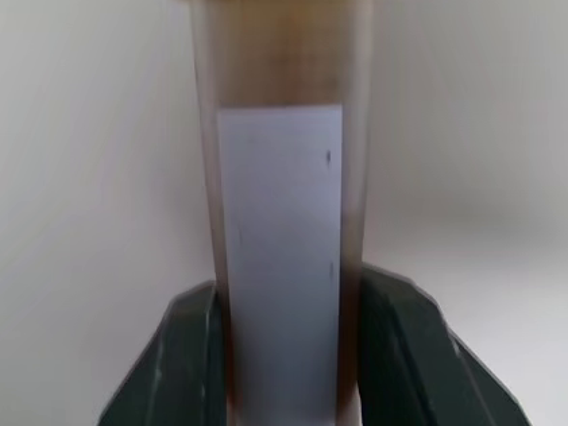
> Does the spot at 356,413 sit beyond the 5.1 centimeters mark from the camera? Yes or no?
yes
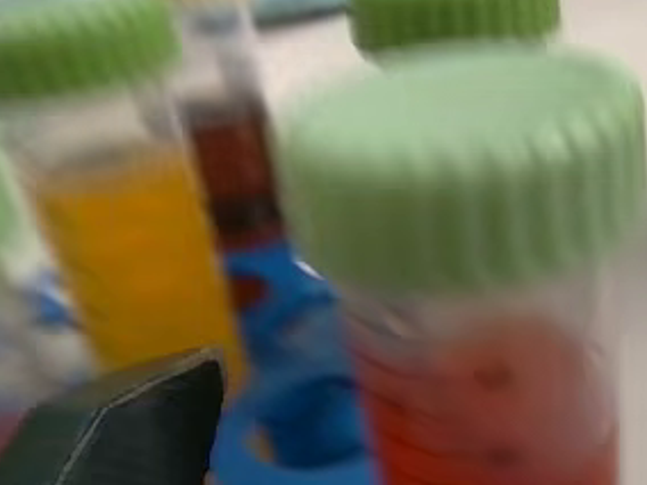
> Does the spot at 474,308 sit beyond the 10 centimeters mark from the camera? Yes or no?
no
